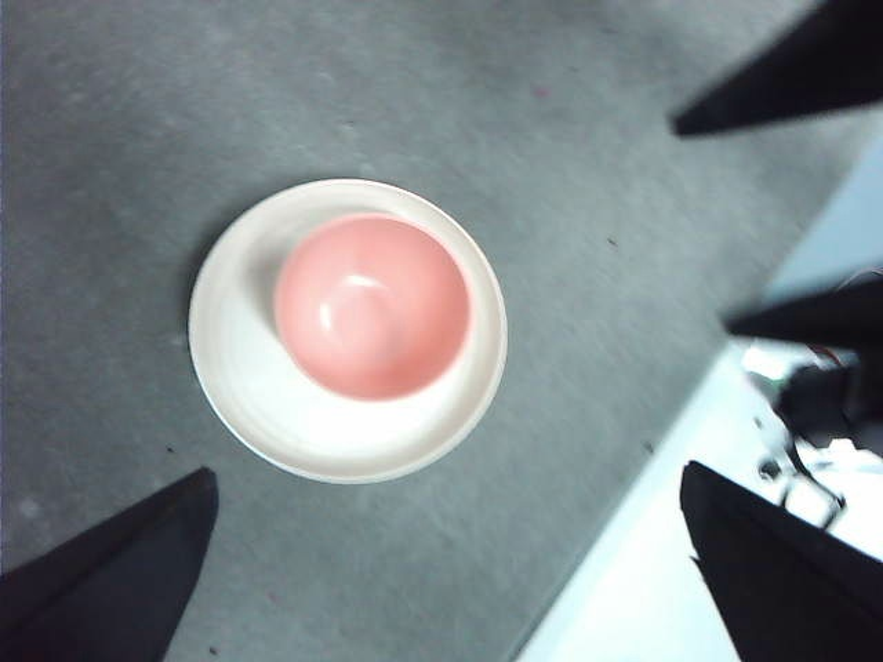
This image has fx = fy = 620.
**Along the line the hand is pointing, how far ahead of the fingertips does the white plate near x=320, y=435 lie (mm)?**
255 mm

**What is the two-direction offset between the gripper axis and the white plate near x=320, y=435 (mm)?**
87 mm left, 136 mm down

